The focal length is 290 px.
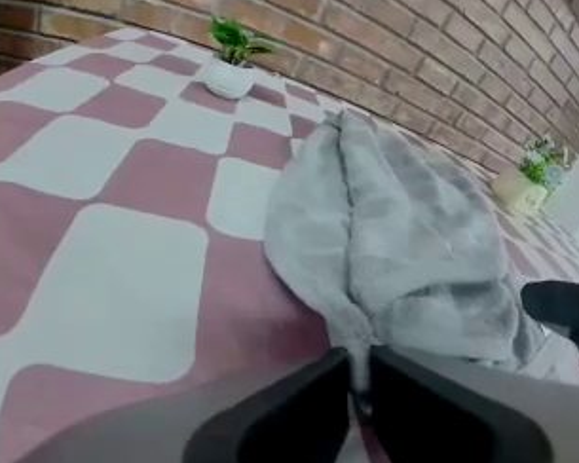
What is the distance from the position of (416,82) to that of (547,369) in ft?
2.038

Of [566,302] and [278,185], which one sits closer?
[566,302]

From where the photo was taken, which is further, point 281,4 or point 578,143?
point 578,143

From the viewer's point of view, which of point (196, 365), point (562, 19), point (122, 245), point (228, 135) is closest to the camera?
point (196, 365)

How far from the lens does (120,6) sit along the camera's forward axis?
42.7cm

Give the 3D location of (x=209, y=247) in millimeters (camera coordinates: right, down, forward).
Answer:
(-46, 9, 166)

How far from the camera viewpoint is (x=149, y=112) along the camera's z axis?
0.816 ft

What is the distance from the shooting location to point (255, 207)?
0.679 ft

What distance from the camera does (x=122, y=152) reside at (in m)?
0.196

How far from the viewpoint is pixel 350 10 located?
1.505 feet

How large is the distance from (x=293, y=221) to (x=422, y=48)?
58.2 cm

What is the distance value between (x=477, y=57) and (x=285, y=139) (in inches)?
22.95

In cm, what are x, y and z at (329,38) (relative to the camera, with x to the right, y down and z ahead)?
(6.6, -38.6, 49.7)

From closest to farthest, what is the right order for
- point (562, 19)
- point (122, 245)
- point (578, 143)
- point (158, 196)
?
1. point (122, 245)
2. point (158, 196)
3. point (562, 19)
4. point (578, 143)

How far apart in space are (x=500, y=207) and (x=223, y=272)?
1.812 feet

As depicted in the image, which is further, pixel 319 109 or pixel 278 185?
pixel 319 109

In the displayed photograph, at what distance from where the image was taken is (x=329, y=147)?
282mm

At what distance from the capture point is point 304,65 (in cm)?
53.3

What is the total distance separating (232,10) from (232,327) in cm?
56.0

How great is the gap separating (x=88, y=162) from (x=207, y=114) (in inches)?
5.63

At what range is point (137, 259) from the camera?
0.144 meters

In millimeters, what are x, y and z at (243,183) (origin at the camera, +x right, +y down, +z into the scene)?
(-36, -37, 224)

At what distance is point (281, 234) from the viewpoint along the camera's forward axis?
0.584 feet
